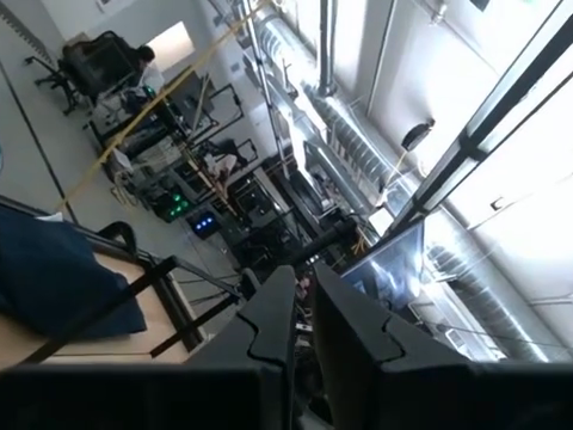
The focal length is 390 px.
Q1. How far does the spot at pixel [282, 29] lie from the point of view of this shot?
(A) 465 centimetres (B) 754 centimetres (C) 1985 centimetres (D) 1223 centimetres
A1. A

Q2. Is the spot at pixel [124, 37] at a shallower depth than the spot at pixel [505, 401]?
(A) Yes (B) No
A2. B

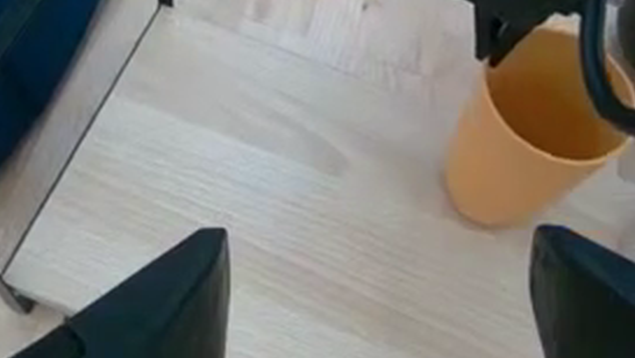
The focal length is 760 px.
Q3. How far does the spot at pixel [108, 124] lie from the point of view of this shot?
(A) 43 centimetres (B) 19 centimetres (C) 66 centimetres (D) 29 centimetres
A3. A

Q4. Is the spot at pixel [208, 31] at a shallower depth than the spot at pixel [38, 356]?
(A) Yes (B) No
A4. B

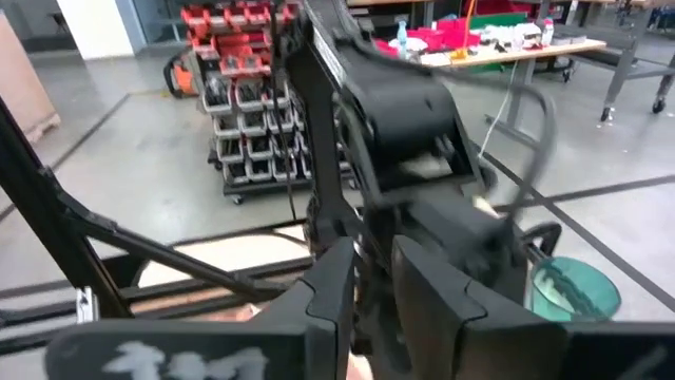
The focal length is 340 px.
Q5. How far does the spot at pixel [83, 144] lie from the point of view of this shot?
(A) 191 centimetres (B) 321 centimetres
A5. B

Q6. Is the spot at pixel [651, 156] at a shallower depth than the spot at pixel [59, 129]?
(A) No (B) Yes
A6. B

